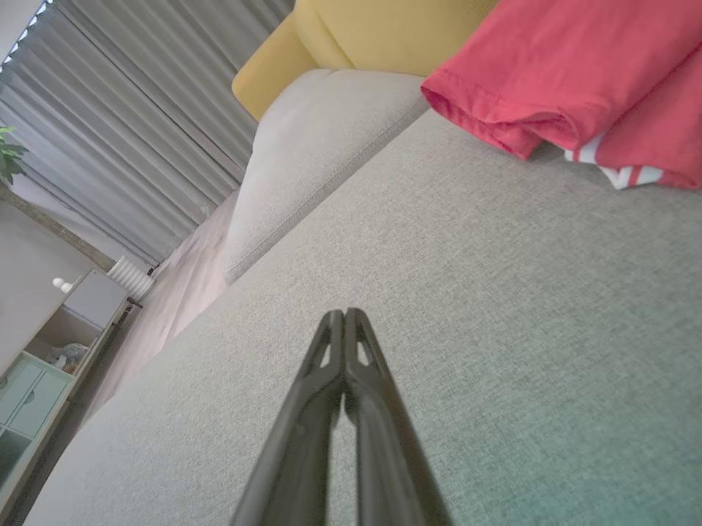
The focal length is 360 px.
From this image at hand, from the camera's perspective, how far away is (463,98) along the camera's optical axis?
9.43 inches

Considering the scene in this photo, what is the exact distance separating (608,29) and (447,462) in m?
0.217

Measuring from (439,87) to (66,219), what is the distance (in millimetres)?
4163

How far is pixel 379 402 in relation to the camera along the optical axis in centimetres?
6.8

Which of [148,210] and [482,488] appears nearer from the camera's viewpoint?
[482,488]

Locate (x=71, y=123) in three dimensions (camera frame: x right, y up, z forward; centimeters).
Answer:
(-251.7, 126.4, 319.5)

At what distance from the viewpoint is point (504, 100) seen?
223mm

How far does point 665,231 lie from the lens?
0.144m

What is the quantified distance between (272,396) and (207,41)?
146.35 inches

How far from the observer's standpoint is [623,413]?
11.6 cm

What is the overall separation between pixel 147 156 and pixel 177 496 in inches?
152.56

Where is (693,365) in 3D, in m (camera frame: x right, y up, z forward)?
(0.111, -0.033, 0.113)

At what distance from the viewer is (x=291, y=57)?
2541 millimetres

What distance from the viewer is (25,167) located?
325.8 centimetres

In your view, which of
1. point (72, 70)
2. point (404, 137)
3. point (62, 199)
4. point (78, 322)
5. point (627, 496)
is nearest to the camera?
point (627, 496)

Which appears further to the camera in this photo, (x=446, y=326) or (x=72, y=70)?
(x=72, y=70)

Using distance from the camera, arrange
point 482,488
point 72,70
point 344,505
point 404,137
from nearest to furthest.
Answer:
point 482,488 < point 344,505 < point 404,137 < point 72,70

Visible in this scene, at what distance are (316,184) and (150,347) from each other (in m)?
1.865

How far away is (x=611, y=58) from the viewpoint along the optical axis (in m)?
0.173

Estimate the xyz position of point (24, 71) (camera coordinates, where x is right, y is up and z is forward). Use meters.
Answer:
(-2.759, 1.632, 2.961)

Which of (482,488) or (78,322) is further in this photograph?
(78,322)

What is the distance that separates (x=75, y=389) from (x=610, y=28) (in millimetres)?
2816

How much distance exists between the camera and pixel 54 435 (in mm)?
1939
